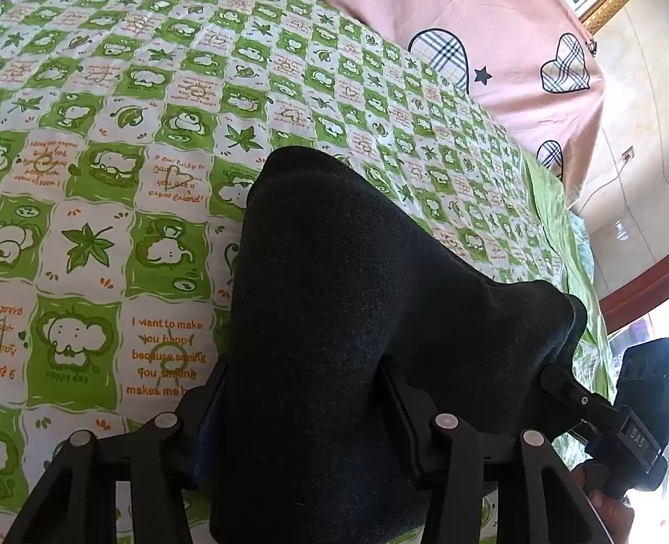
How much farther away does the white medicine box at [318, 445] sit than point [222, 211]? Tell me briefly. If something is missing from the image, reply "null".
null

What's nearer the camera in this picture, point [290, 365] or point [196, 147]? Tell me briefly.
Between point [196, 147] and point [290, 365], the nearer to the camera turns out to be point [290, 365].

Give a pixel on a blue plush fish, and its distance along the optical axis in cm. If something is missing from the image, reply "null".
null

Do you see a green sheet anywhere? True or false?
true

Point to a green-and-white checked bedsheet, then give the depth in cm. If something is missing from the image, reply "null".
[61, 194], 10.3 centimeters

